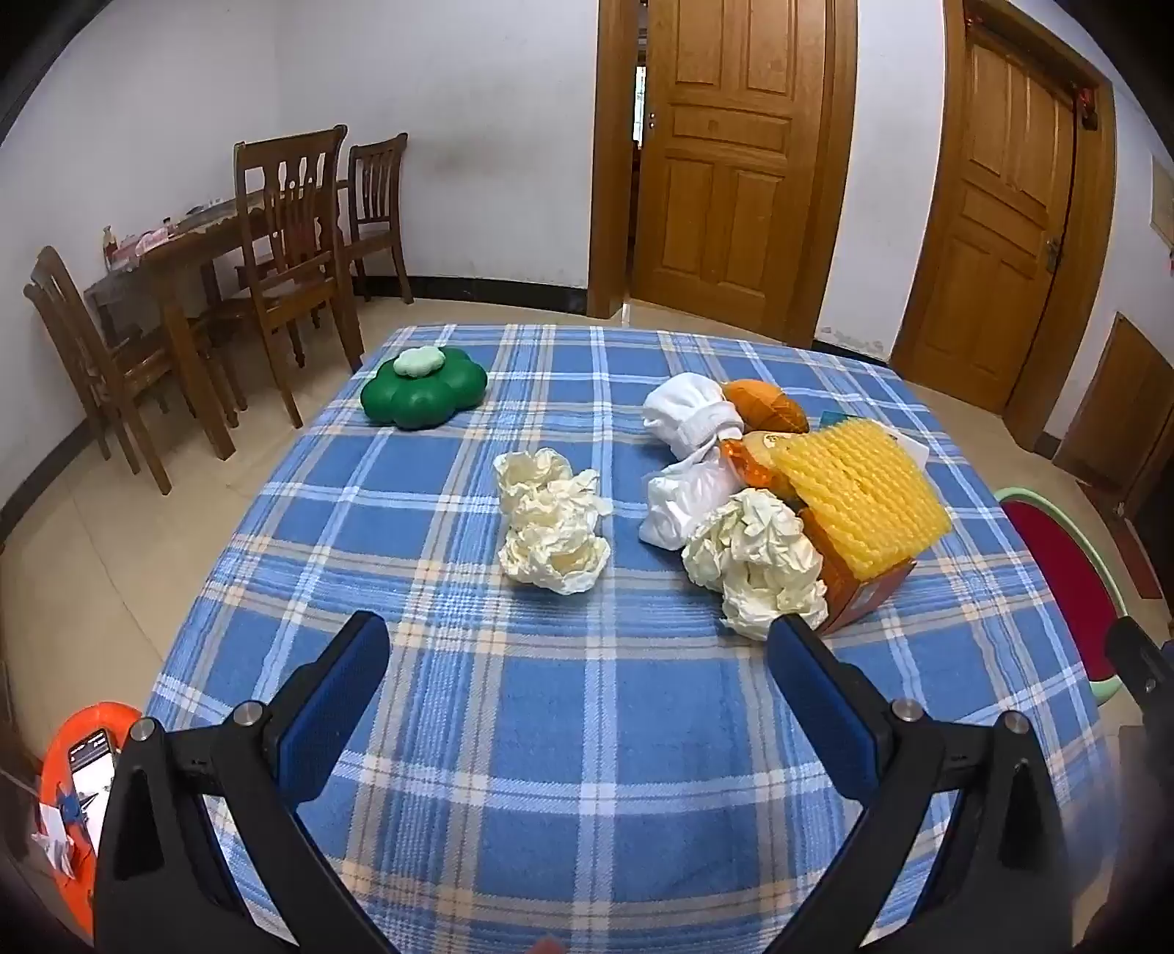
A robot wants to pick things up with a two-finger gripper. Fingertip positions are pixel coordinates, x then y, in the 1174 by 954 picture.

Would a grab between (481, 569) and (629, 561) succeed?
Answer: Yes

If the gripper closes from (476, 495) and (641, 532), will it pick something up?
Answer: Yes

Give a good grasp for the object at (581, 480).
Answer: [[480, 538], [633, 527]]

